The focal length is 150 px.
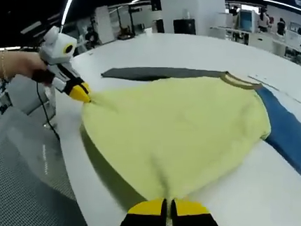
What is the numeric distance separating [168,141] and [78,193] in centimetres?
17.2

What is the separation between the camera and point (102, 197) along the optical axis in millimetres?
184

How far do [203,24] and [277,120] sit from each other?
2.899 metres

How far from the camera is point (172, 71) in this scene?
486mm

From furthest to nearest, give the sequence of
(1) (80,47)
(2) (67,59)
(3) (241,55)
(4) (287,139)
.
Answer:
(1) (80,47) > (3) (241,55) > (2) (67,59) > (4) (287,139)

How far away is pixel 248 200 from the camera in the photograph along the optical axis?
135 millimetres

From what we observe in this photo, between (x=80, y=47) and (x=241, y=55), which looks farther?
(x=80, y=47)

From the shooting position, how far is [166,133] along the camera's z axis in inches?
9.65

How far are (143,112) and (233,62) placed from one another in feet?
1.517

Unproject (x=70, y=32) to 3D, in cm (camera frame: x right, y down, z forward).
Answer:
(-331.7, -337.1, 475.6)

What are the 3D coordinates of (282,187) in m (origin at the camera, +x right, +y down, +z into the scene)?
(0.190, 0.101, 0.129)

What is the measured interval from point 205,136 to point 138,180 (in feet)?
0.422

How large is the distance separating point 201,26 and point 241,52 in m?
2.281

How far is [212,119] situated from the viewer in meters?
0.263

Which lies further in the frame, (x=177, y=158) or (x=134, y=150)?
(x=134, y=150)

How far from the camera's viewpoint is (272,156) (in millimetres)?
176

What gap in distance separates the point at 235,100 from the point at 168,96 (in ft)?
0.520

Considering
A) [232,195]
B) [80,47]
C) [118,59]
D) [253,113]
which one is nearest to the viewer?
[232,195]

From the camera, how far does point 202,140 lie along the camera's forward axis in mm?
222

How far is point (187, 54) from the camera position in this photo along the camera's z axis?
656mm

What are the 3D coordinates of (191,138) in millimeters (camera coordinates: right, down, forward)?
(66, 40, 230)

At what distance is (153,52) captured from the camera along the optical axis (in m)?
0.768

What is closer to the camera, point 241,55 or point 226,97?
point 226,97
